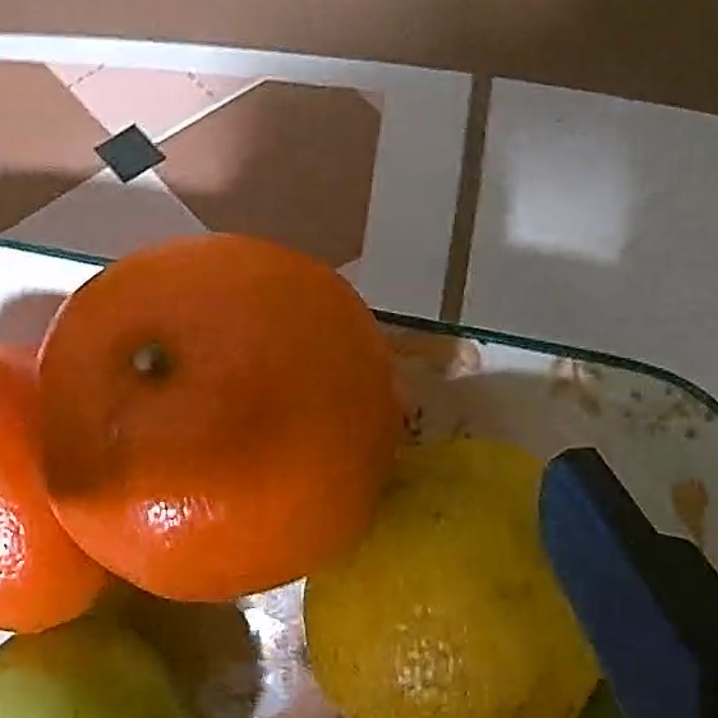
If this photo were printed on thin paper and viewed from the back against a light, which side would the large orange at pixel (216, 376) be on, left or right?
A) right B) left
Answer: A) right
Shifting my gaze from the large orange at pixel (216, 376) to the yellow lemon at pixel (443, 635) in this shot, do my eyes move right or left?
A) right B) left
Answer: A) right
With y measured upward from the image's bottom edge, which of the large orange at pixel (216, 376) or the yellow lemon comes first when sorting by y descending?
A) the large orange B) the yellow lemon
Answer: A) the large orange
